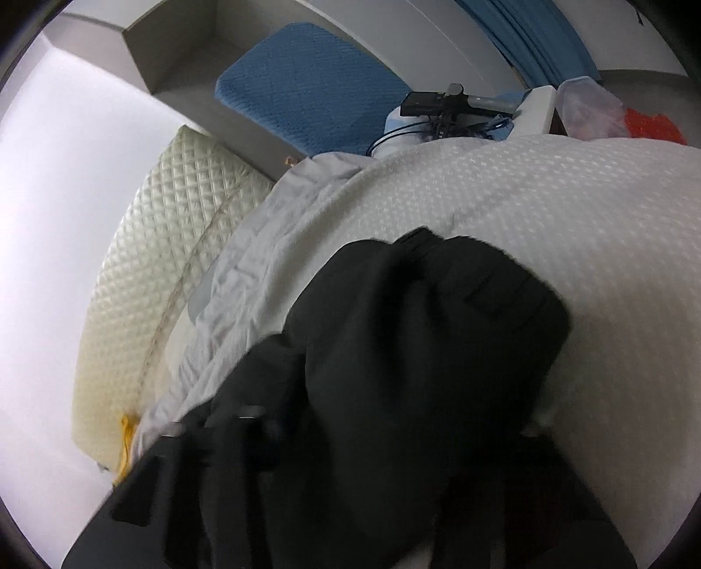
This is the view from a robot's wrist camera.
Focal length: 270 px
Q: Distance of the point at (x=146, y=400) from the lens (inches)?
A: Estimated at 33.6in.
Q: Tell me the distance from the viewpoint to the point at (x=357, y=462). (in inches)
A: 2.5in from the camera.
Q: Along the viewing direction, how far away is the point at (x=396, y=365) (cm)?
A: About 7.7cm.
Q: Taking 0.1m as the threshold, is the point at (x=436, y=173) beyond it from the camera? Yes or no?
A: Yes
